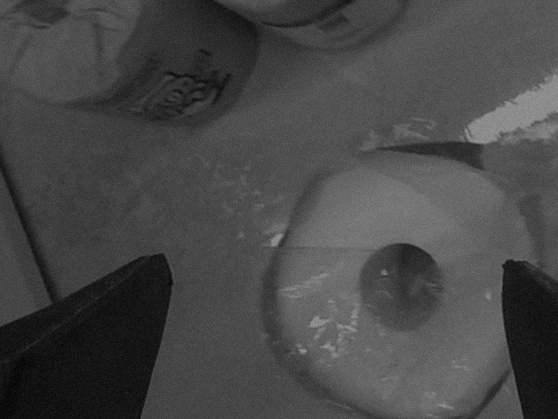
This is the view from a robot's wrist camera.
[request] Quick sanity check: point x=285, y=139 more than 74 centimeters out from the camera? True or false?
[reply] false
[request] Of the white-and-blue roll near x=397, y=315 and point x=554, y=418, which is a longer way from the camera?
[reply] white-and-blue roll near x=397, y=315
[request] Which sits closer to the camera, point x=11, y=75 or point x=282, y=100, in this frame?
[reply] point x=11, y=75
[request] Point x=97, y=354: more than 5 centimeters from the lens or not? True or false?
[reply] true
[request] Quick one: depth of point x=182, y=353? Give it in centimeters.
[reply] 40.3
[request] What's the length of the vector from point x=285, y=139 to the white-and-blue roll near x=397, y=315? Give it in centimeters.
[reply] 15.8
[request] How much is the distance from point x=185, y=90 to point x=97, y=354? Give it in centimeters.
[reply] 23.4
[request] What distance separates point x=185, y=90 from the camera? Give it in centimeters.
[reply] 33.0
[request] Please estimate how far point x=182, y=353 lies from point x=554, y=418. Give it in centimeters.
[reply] 32.2
